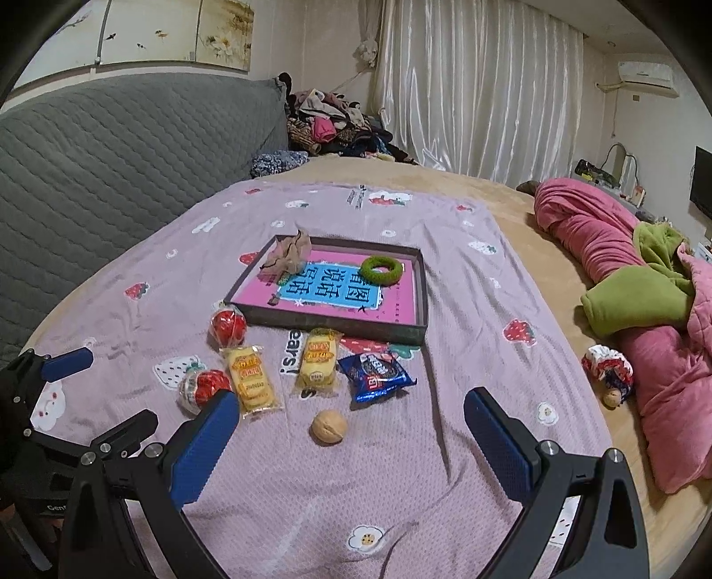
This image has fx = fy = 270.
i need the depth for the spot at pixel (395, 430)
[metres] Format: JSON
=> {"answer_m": 0.262}
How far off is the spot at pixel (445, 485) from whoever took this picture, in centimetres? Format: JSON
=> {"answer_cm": 21.5}
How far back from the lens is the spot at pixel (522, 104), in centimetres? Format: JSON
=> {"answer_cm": 169.1}
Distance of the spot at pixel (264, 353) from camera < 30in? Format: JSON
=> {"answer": true}
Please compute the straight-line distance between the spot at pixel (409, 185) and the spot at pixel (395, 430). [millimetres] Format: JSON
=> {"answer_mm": 1034}
